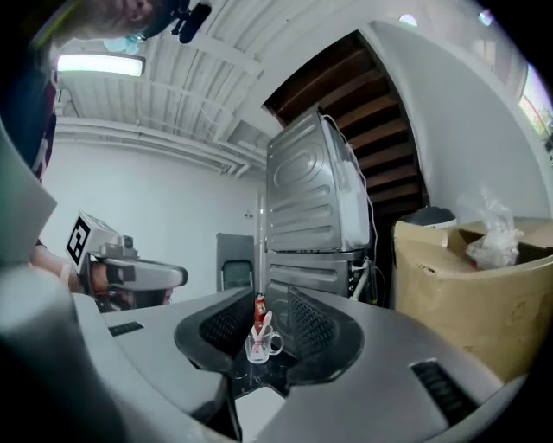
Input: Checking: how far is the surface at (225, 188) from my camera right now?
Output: 2.19 meters
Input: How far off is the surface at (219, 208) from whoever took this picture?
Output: 2.04 meters
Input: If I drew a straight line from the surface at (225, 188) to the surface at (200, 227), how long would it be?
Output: 0.81 meters
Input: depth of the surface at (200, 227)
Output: 1.79 meters
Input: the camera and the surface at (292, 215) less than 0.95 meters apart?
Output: Yes
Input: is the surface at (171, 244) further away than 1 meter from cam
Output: Yes
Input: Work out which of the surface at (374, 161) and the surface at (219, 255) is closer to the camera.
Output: The surface at (374, 161)
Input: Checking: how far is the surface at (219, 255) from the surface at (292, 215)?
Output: 1.49 meters
